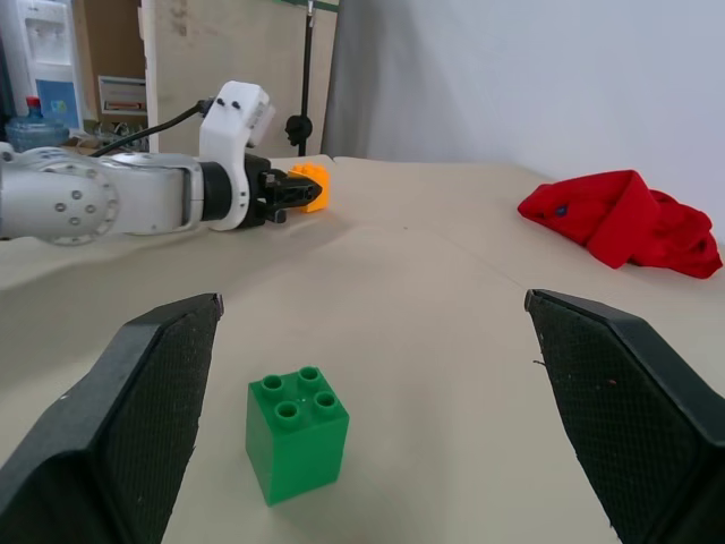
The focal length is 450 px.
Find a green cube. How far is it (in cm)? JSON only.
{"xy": [298, 419], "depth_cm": 16.8}
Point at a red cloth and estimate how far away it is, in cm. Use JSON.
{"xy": [625, 221], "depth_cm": 46.7}
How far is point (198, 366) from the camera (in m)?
0.089
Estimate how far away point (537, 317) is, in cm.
9.8
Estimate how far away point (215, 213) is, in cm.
36.1
